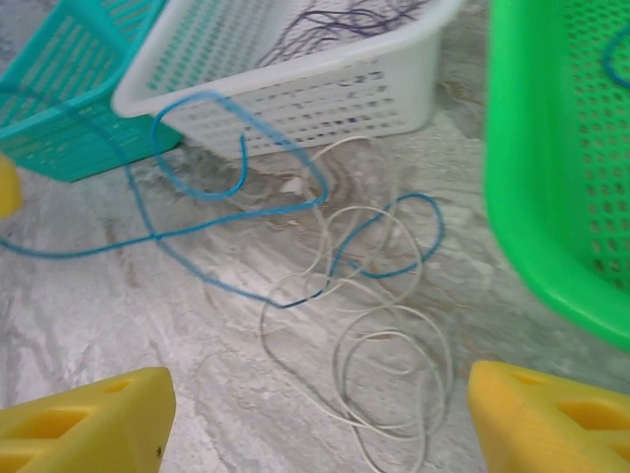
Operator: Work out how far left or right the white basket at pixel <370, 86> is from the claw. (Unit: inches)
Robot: right 1.3 inches
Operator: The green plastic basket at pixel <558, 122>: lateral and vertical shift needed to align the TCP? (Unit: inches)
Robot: right 6.1 inches, then up 1.3 inches
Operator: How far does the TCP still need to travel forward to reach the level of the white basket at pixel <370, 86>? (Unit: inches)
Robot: 7.5 inches
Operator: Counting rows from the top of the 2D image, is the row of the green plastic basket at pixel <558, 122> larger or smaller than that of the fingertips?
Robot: smaller
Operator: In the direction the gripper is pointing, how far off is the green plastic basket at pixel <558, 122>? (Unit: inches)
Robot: 7.1 inches
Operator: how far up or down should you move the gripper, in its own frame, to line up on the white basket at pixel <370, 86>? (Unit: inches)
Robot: up 2.2 inches
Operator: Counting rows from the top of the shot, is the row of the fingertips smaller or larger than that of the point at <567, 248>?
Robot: larger
